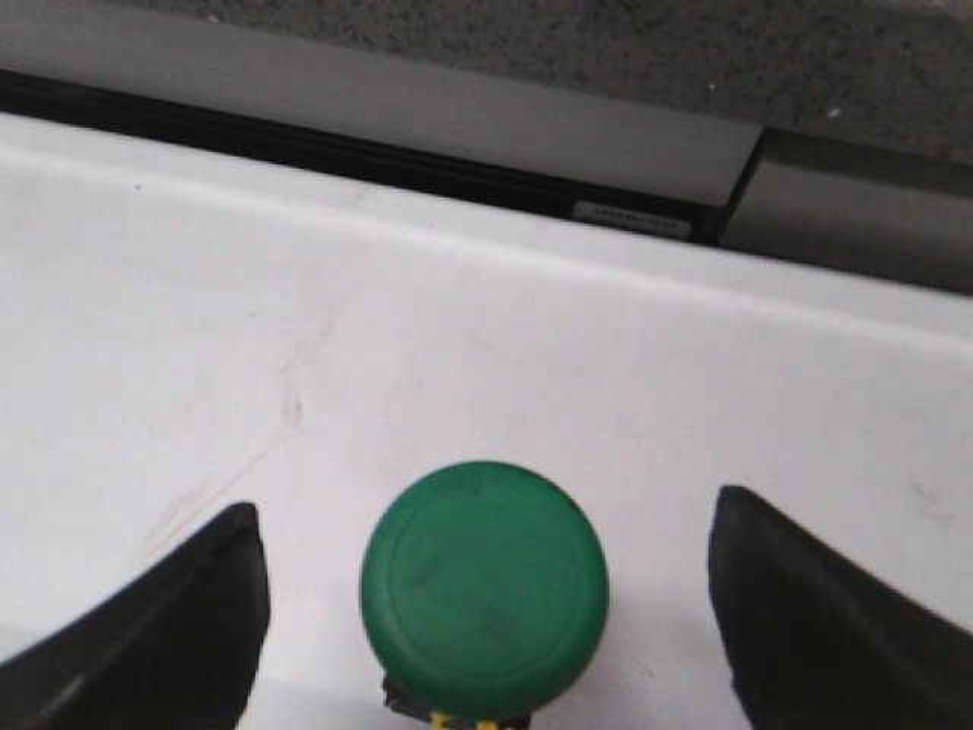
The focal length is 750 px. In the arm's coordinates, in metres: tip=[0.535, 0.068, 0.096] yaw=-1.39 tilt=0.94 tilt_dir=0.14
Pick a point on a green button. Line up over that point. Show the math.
Green button: pixel (484, 581)
Spot straight below the gripper: (500, 553)
Gap right in the picture ≈ -0.003 m
Gap up in the picture ≈ -0.005 m
Picture right, in the arm's axes = (cos(yaw), sin(yaw)) = (cos(-1.39), sin(-1.39)) = (0.180, -0.984)
Picture up, in the arm's axes = (-sin(yaw), cos(yaw)) = (0.984, 0.180)
Move = gap right × picture right + gap up × picture up = -0.003 × (0.180, -0.984) + (-0.005) × (0.984, 0.180) = (-0.005, 0.002) m
New position = tip + move = (0.535, 0.068) + (-0.005, 0.002) = (0.530, 0.070) m
Distance to move = √((-0.005)² + 0.002²) = 0.005 m
Lined up to begin with (within 0.02 m)? 0.005 < 0.02, so yes
